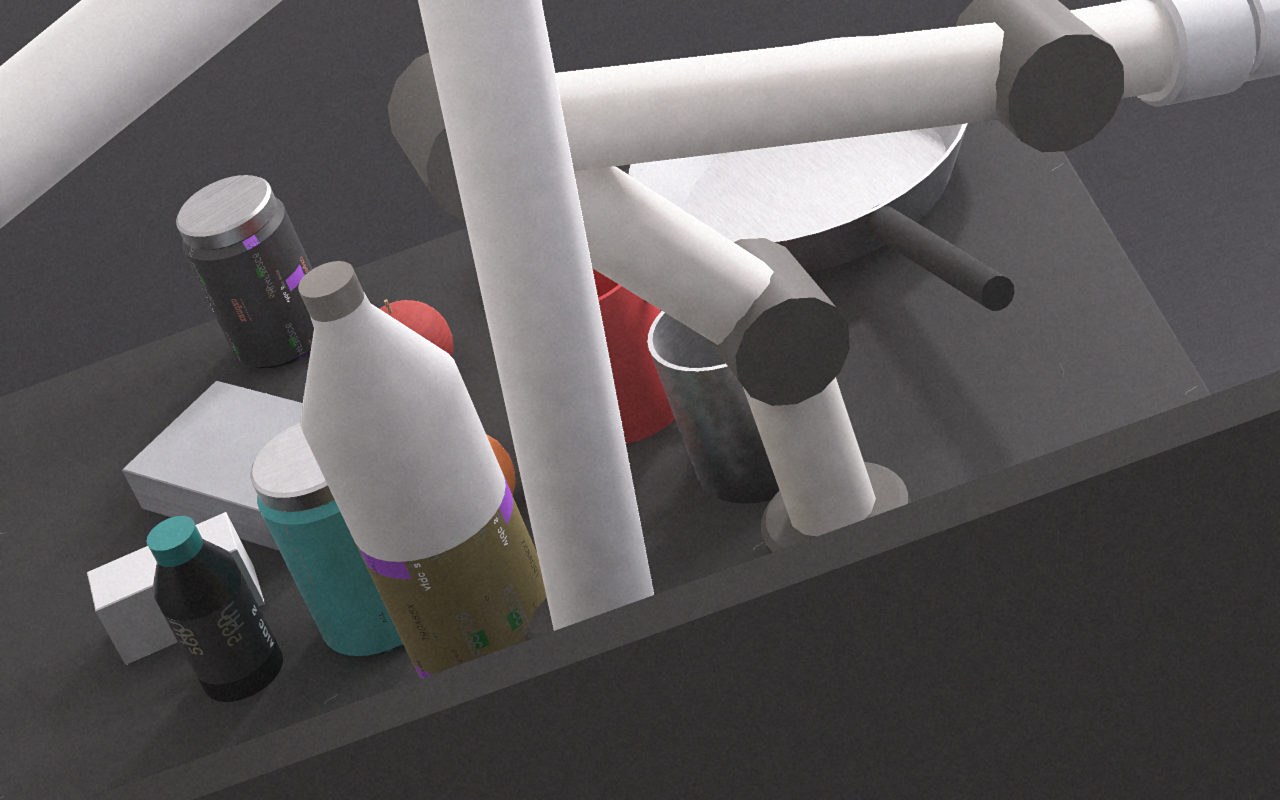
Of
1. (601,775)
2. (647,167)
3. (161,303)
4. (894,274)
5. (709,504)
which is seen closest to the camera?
(601,775)

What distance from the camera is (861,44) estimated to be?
1484 millimetres

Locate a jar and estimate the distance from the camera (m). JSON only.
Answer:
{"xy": [249, 269], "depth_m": 1.962}

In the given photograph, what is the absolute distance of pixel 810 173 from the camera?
6.557 feet

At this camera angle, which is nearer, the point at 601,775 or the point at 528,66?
the point at 601,775

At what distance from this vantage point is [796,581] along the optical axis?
99.2 centimetres

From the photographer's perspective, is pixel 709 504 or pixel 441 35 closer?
pixel 441 35

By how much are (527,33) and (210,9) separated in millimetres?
142

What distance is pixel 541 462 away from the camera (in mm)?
1400

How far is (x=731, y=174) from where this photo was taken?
202.8 centimetres

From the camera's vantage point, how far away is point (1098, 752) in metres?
1.06

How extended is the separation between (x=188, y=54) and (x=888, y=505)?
568 mm

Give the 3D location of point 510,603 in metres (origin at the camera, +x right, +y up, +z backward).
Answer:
(-0.070, -0.110, -1.573)

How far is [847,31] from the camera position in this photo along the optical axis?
154.45 inches

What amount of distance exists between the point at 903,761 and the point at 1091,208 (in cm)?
88.9

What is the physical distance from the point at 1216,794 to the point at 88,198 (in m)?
3.30

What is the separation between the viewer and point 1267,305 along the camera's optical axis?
319.5 cm

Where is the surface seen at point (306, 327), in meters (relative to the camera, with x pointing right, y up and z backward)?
(-0.230, 0.050, -2.003)
